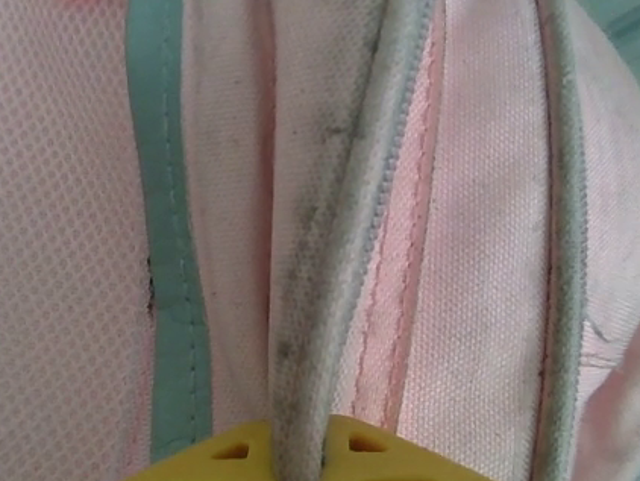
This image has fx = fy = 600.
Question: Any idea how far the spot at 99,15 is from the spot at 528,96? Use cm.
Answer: about 10.2 centimetres

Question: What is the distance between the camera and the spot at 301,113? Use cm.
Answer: about 8.6 centimetres

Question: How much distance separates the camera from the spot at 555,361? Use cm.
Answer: about 10.7 centimetres

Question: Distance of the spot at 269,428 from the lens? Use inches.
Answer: about 3.4 inches

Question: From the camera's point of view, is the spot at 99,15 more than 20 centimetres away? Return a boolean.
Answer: false

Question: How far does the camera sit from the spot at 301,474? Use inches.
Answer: about 2.8 inches

